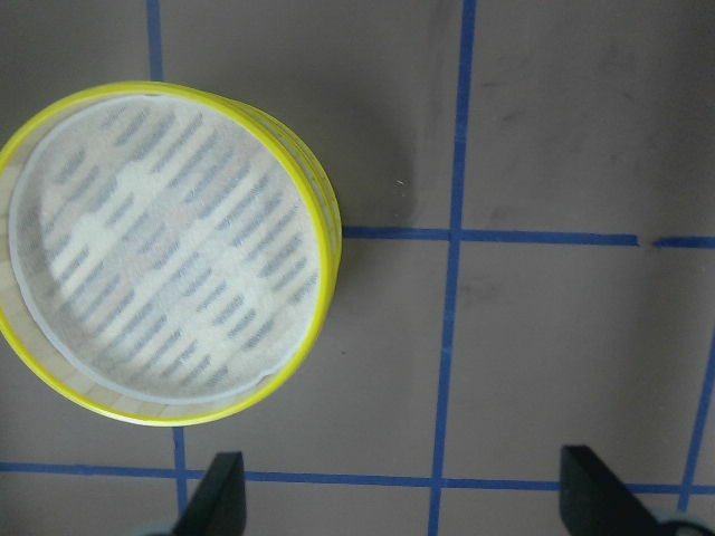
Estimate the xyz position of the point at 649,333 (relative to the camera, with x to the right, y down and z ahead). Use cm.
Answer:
(24.9, 6.0, 45.1)

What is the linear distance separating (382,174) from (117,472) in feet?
1.242

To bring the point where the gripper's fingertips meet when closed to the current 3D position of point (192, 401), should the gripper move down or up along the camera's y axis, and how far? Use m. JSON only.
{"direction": "down", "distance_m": 0.035}

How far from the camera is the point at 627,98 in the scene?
0.404 metres

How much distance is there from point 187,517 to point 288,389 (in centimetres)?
36.4

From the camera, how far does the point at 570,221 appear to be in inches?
16.87

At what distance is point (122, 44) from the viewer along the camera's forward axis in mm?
401

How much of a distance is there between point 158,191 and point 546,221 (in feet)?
0.989

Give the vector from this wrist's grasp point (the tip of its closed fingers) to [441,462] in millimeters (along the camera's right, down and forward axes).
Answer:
(62, 126, 325)

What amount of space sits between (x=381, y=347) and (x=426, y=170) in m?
0.159

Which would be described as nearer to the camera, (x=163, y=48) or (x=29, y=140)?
(x=29, y=140)

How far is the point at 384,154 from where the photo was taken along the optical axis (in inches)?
16.44

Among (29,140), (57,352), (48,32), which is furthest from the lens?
(48,32)

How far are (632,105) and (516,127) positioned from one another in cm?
9.2

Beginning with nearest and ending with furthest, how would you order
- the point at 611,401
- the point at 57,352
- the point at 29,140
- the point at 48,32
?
the point at 29,140 < the point at 57,352 < the point at 48,32 < the point at 611,401

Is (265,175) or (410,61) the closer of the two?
(265,175)

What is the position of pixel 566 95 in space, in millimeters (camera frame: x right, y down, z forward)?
(159, -133, 405)

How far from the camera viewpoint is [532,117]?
409 mm

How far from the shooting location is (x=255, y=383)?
358mm

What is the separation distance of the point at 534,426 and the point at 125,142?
0.410 metres

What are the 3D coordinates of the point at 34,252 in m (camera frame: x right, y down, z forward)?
(-0.224, -0.008, 0.349)

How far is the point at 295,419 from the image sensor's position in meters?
0.476

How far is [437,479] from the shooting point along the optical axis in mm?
489

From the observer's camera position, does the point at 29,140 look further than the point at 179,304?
No

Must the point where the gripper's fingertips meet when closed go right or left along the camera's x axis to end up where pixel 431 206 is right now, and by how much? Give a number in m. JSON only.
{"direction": "right", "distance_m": 0.045}

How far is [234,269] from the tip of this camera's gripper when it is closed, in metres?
0.225

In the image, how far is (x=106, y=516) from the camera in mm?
506
